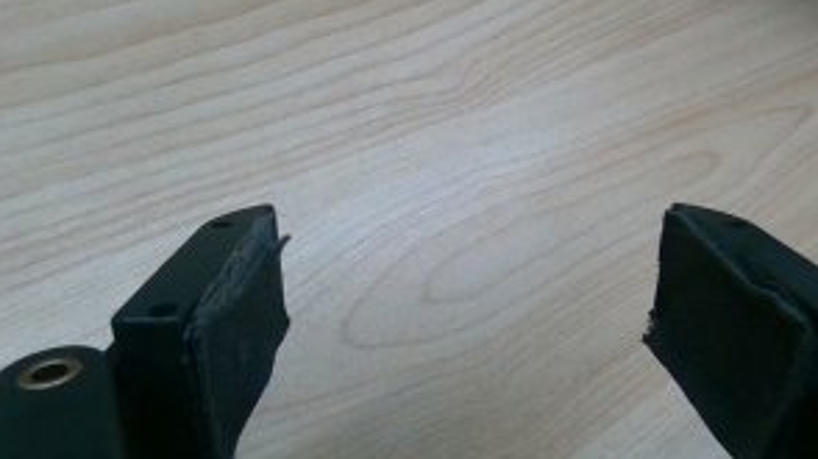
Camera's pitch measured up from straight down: 36 degrees
